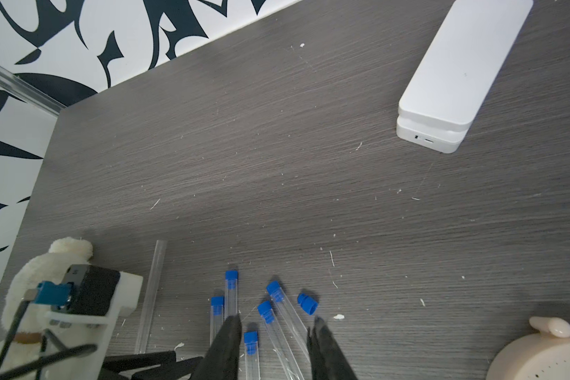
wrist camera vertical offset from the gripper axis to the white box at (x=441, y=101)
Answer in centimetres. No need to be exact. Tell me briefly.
Target offset 6 centimeters up.

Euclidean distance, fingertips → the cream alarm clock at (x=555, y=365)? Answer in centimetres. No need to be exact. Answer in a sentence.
The fingertips are 20 centimeters from the cream alarm clock at (x=555, y=365).

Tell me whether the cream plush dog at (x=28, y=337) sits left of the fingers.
Yes.

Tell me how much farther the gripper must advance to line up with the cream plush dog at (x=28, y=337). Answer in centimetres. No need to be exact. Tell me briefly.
Roughly 12 centimeters ahead of the tips.

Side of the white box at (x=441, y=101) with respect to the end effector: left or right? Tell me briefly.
The white box at (x=441, y=101)? right.

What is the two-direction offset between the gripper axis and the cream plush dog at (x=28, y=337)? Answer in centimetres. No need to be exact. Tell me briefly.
You'd move 32 centimeters left and 20 centimeters down.

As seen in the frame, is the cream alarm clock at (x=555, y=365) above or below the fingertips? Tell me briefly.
The cream alarm clock at (x=555, y=365) appears below the fingertips in the frame.

